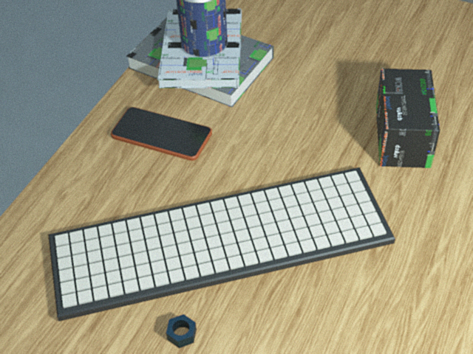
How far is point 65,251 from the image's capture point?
0.959 meters

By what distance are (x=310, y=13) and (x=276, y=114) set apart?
26.1 centimetres

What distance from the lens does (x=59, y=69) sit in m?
2.323

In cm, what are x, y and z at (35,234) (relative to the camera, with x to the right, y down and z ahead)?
(-26.9, 7.8, 100.0)

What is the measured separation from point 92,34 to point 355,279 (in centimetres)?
172.6

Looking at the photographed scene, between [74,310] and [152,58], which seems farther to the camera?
[152,58]

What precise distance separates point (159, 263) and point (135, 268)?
0.030m

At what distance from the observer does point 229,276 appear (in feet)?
3.054

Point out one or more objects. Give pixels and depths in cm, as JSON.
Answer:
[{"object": "nut", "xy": [179, 324], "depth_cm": 89.3}, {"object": "keyboard", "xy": [213, 242], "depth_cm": 96.1}]

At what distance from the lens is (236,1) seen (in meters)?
1.335

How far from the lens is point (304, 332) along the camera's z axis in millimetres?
889

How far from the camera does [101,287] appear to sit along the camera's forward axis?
92.1 centimetres

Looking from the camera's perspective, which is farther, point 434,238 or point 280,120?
point 280,120

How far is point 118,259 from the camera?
0.952 m

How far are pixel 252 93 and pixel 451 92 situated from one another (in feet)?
1.010

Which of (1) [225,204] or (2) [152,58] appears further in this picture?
(2) [152,58]

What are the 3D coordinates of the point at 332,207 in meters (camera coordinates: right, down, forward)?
(0.128, 0.041, 0.993)

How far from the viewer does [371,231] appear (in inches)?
38.13
